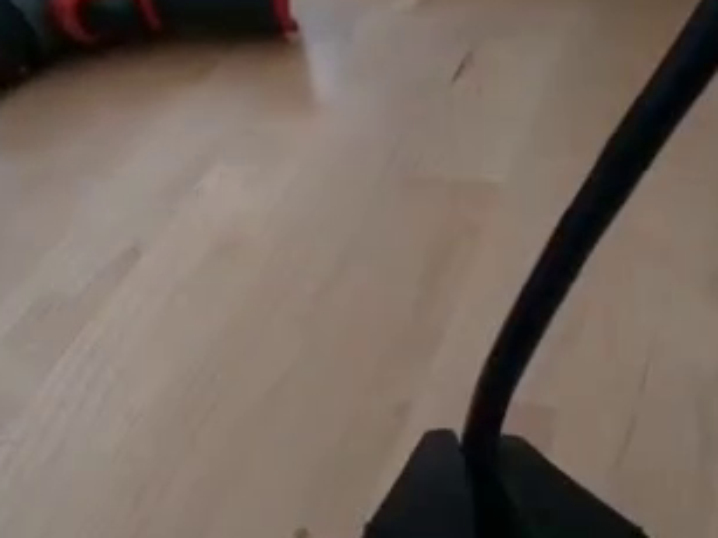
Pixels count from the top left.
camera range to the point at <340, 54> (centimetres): 40.1
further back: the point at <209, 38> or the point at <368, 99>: point at <209, 38>
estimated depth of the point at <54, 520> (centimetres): 22.3
